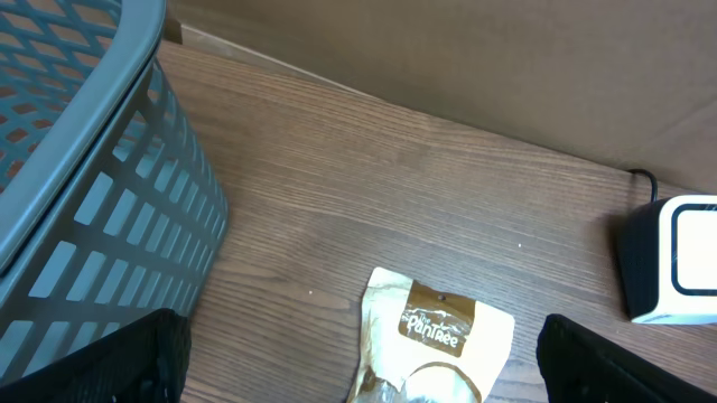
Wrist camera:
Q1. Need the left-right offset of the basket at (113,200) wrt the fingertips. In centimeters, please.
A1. left 12.6 cm

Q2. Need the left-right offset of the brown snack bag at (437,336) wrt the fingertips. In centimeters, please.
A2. right 7.6 cm

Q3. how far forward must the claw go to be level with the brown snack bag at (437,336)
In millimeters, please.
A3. 192 mm

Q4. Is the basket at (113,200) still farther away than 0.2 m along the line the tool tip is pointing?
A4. nope

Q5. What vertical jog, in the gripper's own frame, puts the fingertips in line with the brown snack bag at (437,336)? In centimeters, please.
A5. down 20.3 cm

